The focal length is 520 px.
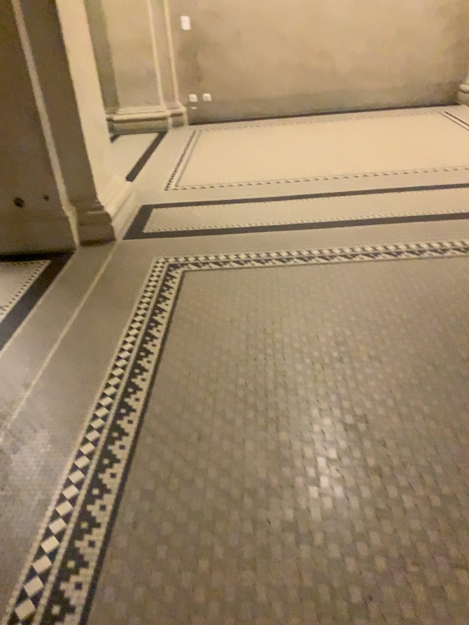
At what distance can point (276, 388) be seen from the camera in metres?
2.01

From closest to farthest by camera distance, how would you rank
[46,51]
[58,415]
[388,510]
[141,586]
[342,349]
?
[141,586]
[388,510]
[58,415]
[342,349]
[46,51]

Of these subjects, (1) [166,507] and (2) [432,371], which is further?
(2) [432,371]

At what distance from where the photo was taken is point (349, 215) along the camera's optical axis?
11.6 feet

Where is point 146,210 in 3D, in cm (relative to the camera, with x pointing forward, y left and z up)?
(394, 66, 73)

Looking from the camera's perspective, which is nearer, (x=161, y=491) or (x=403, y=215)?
(x=161, y=491)

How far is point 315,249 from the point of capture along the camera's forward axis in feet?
10.2

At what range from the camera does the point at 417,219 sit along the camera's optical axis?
338 cm

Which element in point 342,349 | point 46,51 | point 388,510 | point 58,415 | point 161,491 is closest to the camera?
point 388,510

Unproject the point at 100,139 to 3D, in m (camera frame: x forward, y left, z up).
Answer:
(3.61, 0.93, 1.16)

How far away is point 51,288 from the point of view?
9.49 feet

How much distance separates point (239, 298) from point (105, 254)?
1.09 metres

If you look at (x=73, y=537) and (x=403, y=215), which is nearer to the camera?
(x=73, y=537)

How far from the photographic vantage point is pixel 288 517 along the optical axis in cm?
149

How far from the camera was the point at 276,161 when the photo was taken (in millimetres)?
4754

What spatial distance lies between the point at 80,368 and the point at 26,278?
3.54ft

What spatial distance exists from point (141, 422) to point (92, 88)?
8.38 feet

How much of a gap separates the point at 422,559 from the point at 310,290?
59.1 inches

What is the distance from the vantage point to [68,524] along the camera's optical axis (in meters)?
1.53

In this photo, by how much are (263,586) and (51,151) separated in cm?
280

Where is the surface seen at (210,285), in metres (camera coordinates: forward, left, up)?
(2.77, 0.13, 0.11)

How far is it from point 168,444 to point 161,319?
2.73 feet

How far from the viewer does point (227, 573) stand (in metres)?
1.36
